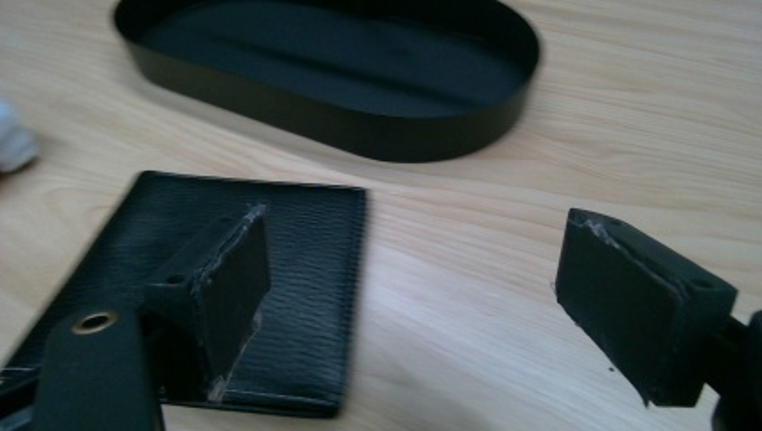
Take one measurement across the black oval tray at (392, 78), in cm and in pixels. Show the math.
True span ≈ 24.3 cm
Edge pixels: (151, 80), (529, 80)
Apparent span = 529 - 151 = 378 px
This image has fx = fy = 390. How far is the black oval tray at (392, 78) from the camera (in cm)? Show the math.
Distance = focal length * true span / apparent span = 390 * 24.3 / 378 = 25.1 cm
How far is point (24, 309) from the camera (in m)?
0.158
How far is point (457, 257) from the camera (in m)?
0.171
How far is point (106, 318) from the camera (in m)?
0.063
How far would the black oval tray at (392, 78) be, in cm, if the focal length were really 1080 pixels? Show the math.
Distance = focal length * true span / apparent span = 1080 * 24.3 / 378 = 69.4 cm
